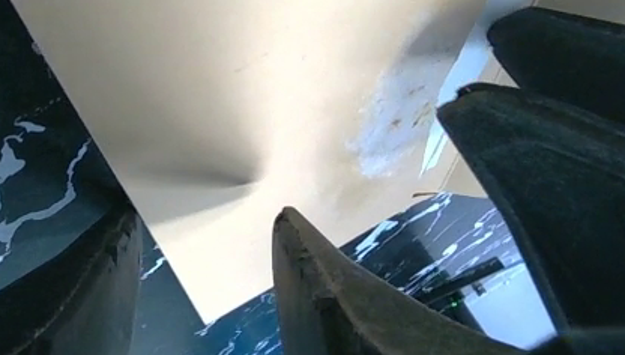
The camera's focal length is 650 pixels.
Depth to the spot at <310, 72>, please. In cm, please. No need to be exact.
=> Somewhere near 13cm.
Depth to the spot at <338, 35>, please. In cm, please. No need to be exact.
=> Somewhere near 12cm.
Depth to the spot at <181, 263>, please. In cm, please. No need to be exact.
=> Somewhere near 18cm.
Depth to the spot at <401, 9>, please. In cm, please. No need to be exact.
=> Somewhere near 13cm.
